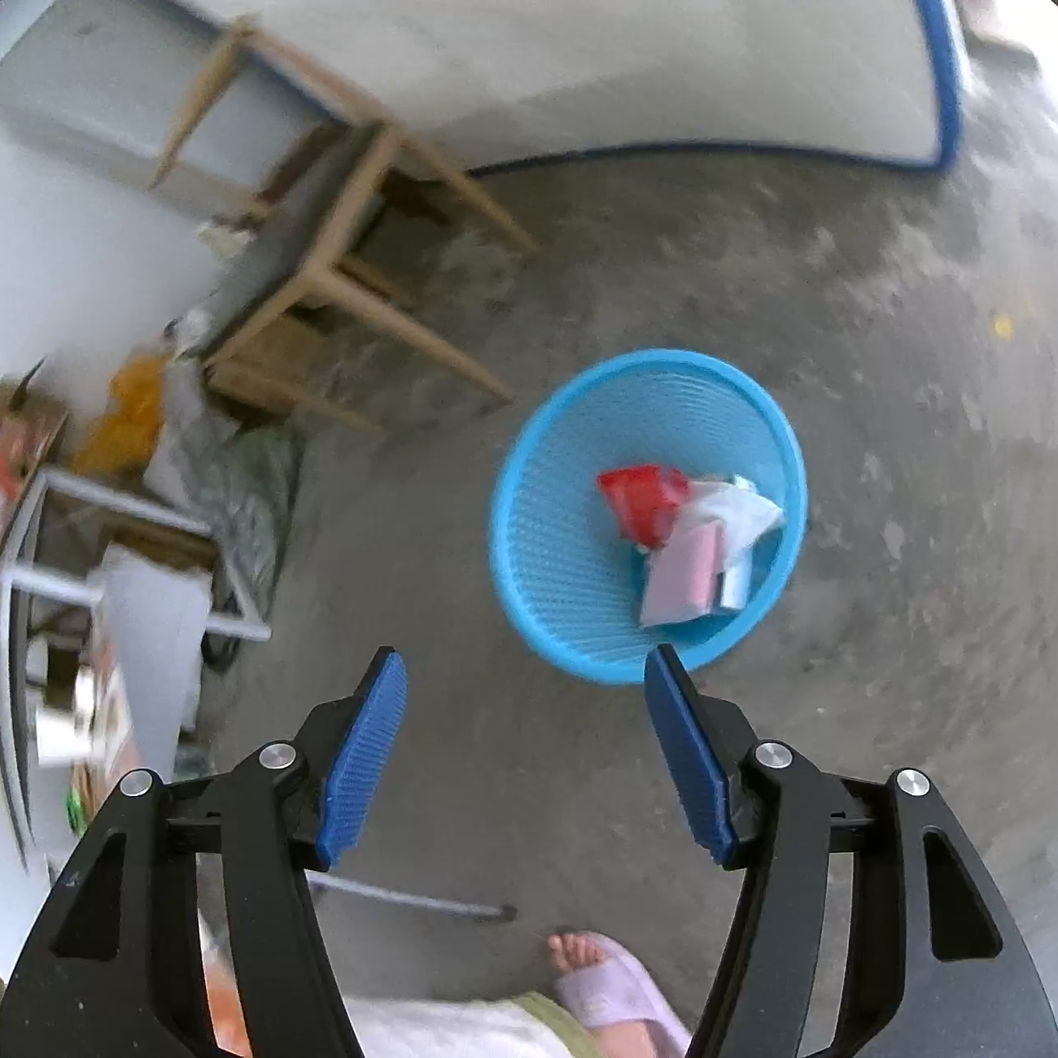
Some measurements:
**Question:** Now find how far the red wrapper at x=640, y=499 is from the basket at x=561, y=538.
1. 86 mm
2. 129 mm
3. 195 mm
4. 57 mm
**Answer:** 1

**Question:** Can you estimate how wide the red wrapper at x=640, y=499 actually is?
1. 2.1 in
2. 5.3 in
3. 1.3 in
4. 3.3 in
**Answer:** 4

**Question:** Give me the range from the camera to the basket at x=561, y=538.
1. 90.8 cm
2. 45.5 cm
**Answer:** 2

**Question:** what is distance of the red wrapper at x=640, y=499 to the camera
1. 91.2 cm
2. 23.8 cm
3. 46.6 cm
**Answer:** 3

